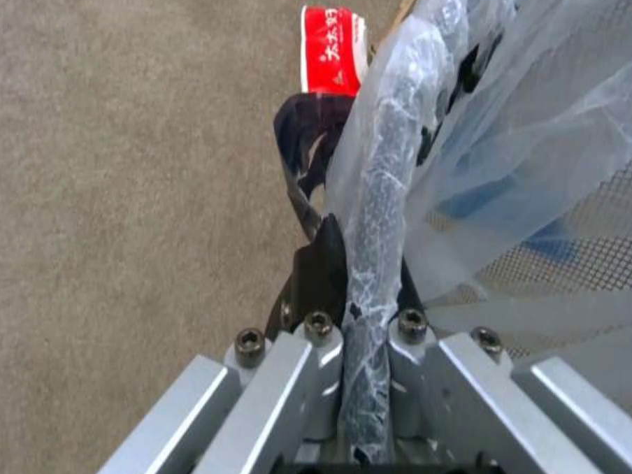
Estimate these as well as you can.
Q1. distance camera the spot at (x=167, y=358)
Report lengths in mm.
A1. 362mm

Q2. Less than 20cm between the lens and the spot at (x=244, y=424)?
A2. Yes

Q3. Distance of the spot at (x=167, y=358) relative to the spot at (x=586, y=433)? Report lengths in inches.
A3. 14.5in

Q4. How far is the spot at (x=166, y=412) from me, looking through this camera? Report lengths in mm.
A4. 71mm

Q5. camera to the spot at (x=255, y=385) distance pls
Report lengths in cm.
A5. 7.5cm

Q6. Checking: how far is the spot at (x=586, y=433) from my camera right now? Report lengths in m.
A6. 0.068m

